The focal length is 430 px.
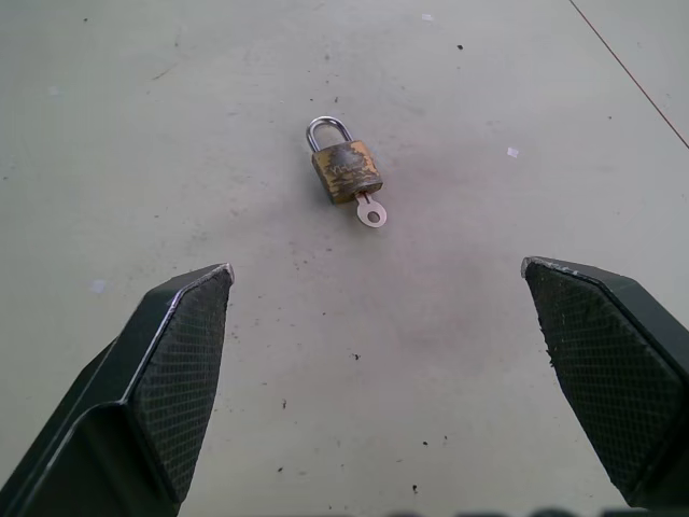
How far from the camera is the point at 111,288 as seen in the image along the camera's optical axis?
16.3cm

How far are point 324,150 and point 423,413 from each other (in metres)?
0.114

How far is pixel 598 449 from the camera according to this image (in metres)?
0.075

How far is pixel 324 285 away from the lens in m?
0.172

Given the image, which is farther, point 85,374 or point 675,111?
point 675,111

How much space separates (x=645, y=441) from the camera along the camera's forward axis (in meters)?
0.063

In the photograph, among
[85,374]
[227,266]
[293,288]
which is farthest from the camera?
[293,288]

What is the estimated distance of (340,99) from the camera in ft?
0.699

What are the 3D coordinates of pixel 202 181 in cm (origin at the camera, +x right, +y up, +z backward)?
(-6.0, 3.4, -18.7)

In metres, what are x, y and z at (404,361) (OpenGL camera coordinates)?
(0.025, -0.039, -0.160)

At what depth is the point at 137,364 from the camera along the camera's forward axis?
0.201ft

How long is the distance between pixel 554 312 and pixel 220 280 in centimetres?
7.2

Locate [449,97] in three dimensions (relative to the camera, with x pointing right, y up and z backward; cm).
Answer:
(5.8, 8.4, -22.2)

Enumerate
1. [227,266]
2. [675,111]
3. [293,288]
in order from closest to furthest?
[227,266] → [293,288] → [675,111]

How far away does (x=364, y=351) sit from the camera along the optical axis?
161mm

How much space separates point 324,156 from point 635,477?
151mm

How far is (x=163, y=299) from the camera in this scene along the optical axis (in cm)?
7.3

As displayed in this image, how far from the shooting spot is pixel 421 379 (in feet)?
0.514

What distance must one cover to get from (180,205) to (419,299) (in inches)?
4.26

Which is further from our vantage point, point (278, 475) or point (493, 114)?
point (493, 114)

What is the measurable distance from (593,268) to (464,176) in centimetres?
12.5

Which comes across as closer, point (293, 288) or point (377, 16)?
point (293, 288)

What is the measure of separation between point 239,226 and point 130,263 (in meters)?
0.045
